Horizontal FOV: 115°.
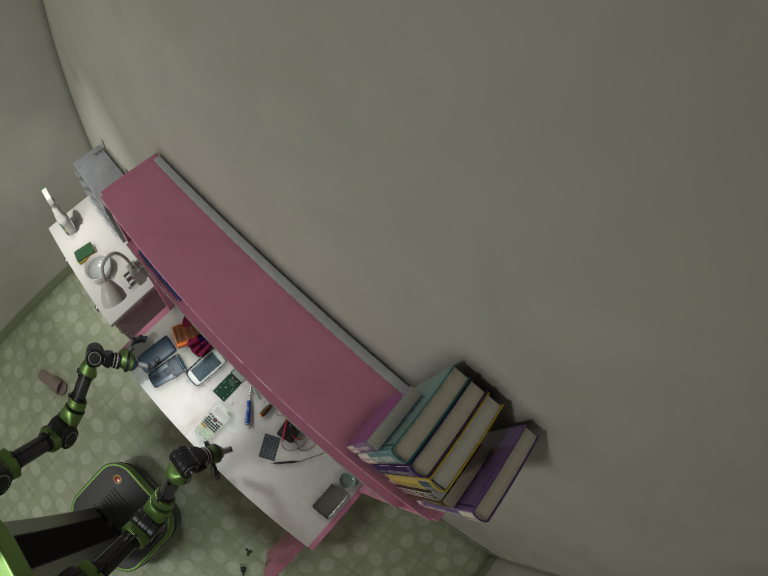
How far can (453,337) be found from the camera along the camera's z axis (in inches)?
21.04

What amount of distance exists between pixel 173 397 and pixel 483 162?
1.410 meters

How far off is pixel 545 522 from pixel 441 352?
71.3 cm

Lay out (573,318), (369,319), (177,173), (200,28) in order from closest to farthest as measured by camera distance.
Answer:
(573,318), (200,28), (369,319), (177,173)

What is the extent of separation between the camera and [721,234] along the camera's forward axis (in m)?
0.202

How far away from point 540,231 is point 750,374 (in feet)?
0.848

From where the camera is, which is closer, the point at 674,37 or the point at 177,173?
the point at 674,37

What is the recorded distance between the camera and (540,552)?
1.161m

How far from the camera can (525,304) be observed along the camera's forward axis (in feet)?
1.300

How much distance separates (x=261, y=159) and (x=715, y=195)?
561 mm

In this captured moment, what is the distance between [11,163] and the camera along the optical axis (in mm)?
1134

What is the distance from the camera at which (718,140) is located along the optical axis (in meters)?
0.168

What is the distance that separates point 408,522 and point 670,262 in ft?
7.021

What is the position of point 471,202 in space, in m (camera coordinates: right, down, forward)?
(0.083, -0.081, 0.353)

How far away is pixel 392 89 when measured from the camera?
1.040 ft

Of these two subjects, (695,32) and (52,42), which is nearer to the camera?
(695,32)

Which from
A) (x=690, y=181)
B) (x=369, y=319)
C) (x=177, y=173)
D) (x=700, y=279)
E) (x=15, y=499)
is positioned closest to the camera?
(x=690, y=181)

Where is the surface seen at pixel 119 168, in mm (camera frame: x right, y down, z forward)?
(-1136, -513, 1321)

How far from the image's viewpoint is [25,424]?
148.8 centimetres

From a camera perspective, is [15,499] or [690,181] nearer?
[690,181]

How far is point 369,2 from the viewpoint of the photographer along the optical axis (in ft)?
0.859

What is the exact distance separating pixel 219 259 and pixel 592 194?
2.342 feet

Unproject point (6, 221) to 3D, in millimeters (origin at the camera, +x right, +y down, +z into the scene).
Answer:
(-1958, -345, 1279)
